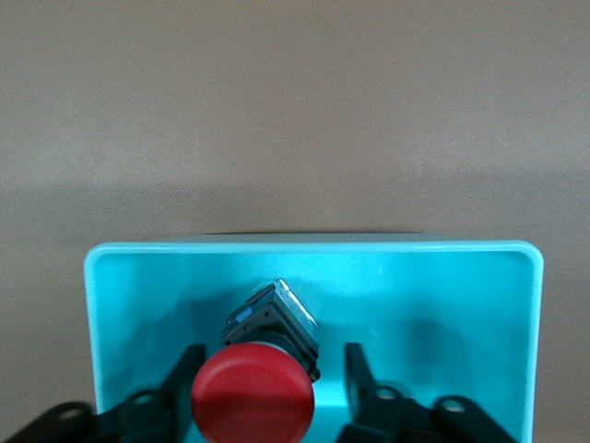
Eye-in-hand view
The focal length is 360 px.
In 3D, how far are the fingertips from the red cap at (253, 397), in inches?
2.3 in

